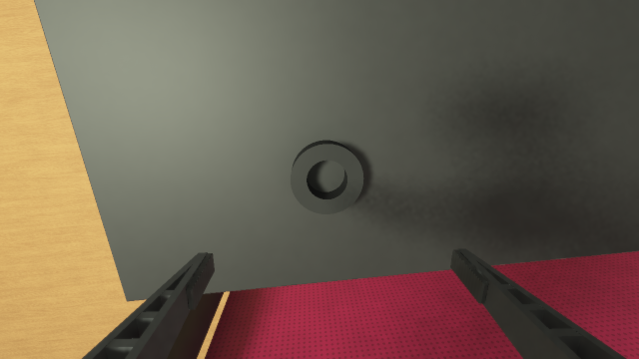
Q: which one closer to camera, the spot at (46,267) or the spot at (256,110)?
A: spot at (256,110)
Q: How much is the distance from the spot at (2,167) to the spot at (57,49)? In centimetres, please. Digits only.
A: 140.5
Q: How far back from the lens is the spot at (514,91)? In centimetres, please. Digits only.
A: 24.2
Q: If I'm looking through this camera, how far away is the spot at (451,175)? In centimetres, please. Digits only.
A: 25.9
